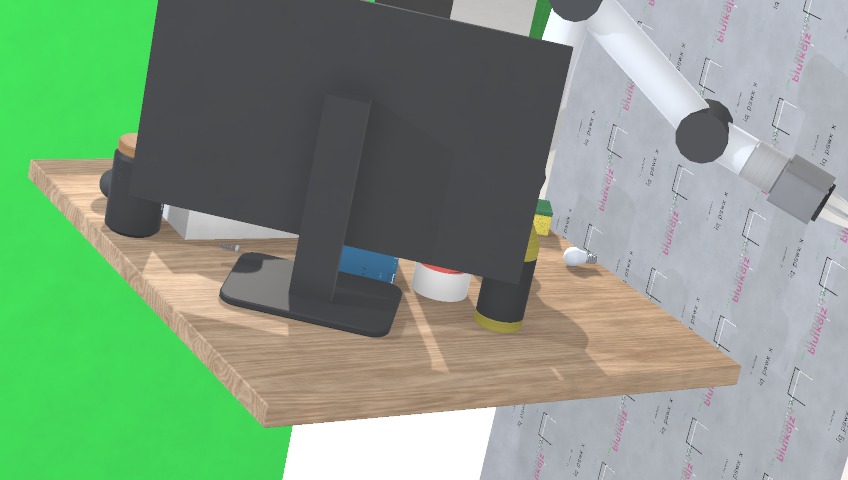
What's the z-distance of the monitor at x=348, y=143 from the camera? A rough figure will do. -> Around 2.5 m
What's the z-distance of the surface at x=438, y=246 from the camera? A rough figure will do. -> Around 2.5 m
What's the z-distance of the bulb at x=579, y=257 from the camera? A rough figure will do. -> Around 2.9 m
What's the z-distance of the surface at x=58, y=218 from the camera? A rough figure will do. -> Around 3.3 m
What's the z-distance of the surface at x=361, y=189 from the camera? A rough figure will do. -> Around 2.5 m
